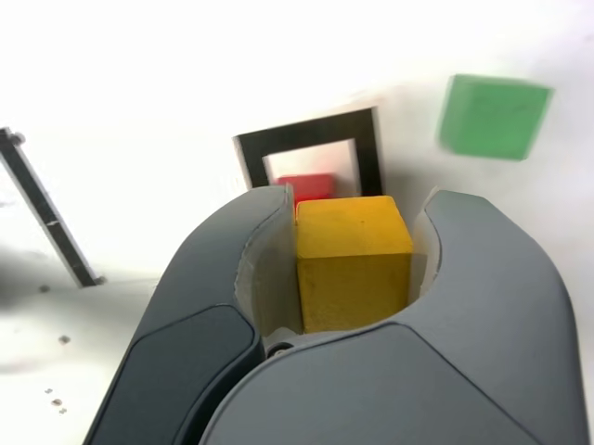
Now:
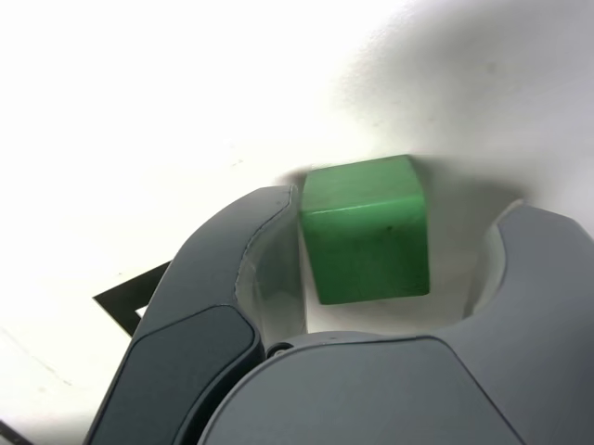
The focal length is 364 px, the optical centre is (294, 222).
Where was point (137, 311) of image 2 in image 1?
[266, 157]
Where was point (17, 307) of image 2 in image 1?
[158, 130]
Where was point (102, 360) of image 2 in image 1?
[208, 197]
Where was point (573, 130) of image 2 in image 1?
out of view
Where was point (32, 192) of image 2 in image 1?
[236, 30]
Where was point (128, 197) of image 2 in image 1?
[313, 56]
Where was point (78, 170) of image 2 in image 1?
[285, 23]
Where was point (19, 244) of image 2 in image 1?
[196, 72]
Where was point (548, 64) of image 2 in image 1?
out of view
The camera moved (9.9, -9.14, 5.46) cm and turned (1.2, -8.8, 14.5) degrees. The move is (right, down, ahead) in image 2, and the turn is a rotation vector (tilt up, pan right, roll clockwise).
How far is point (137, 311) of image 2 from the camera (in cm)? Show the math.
Match in image 1: (266, 157)
Lens distortion: small
With the camera's turn undone = (266, 157) rotated by (-1.2, 8.8, -14.5) degrees = (307, 167)
Shift in x = 307 - 137 = 170 px
Pixels from centre = 307 - 294 = 13 px
Depth = (focal length · move right - pixels from centre · move ahead) / shift = (364 · 9.9 - 13 · 5.46) / 170 = (3603.6 - 70.98) / 170 = 3532.62 / 170 = 20.8 cm
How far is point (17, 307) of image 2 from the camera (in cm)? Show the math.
Match in image 1: (158, 130)
Lens distortion: small
With the camera's turn undone = (158, 130) rotated by (-1.2, 8.8, -14.5) degrees = (202, 170)
Shift in x = 202 - 17 = 185 px
Pixels from centre = 202 - 294 = -92 px
Depth = (focal length · move right - pixels from centre · move ahead) / shift = (364 · 9.9 - (-92) · 5.46) / 185 = (3603.6 - (-502.32)) / 185 = 4105.92 / 185 = 22.2 cm
